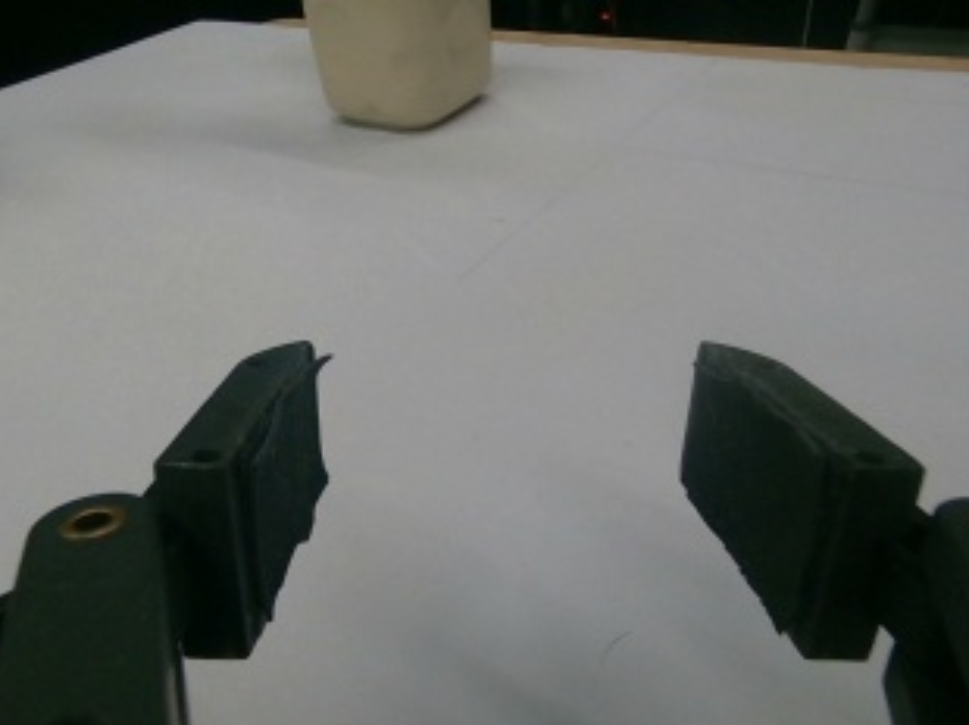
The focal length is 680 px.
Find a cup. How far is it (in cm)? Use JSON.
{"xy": [401, 57], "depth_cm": 33.8}
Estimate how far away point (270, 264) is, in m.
0.28
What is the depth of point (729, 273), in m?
0.23
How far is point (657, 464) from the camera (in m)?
0.17
